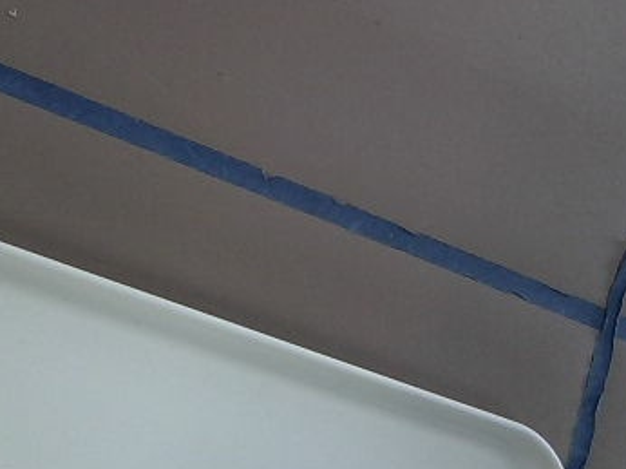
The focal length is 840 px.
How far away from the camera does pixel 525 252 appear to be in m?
0.360

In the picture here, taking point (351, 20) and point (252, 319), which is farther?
point (351, 20)

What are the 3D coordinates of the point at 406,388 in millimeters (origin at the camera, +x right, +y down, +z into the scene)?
(36, 59, 331)

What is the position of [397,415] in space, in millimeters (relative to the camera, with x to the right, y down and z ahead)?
(33, 70, 334)

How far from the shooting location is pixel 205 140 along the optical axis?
0.319m

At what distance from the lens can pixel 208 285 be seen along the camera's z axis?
0.316 meters

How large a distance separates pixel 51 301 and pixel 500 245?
0.182 meters

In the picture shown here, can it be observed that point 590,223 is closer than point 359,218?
No

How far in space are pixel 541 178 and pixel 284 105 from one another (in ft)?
0.389

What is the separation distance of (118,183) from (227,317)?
2.52 inches

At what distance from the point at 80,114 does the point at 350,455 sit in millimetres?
163

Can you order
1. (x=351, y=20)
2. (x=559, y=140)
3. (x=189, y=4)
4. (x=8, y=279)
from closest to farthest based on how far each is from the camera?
(x=8, y=279) → (x=189, y=4) → (x=351, y=20) → (x=559, y=140)

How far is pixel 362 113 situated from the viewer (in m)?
0.340

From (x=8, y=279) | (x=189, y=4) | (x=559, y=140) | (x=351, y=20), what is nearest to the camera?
(x=8, y=279)

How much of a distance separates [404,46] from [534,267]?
0.357ft

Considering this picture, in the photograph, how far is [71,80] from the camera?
30.4 centimetres

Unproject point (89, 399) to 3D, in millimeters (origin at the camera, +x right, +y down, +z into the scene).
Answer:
(-78, 57, 298)

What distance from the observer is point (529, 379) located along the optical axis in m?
0.356

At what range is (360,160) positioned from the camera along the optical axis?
338mm

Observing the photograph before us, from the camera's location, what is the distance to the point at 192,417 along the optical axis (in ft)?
1.014

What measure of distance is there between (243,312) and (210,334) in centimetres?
1.6

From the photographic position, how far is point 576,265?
1.205 feet
